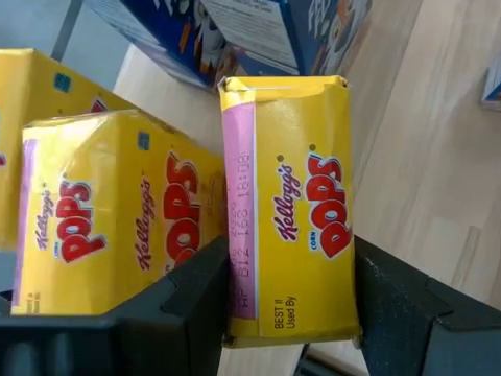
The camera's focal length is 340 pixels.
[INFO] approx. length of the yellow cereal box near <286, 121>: 0.066 m.
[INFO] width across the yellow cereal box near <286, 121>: 0.031 m.
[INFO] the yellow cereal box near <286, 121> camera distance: 0.084 m.
